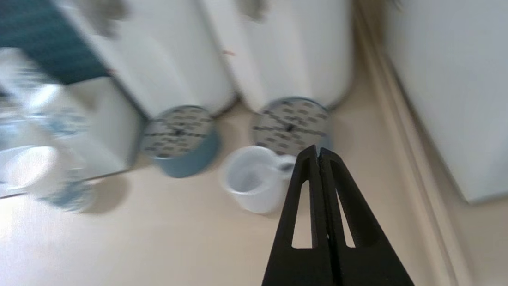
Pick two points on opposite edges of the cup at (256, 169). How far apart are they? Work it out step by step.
Actual span: about 8.9 cm
Edges: (245, 209), (263, 147)
Span in the image = sqrt((263 - 245)^2 + (209 - 147)^2) = 65 px
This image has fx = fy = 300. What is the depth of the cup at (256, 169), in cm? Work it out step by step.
Depth = focal length * actual span / span in the image = 300 * 8.9 / 65 = 41.1 cm
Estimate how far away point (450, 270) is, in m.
0.319
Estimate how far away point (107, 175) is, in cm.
54.2
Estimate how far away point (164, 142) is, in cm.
50.0
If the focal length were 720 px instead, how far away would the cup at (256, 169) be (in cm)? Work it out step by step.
Depth = focal length * actual span / span in the image = 720 * 8.9 / 65 = 98.6 cm
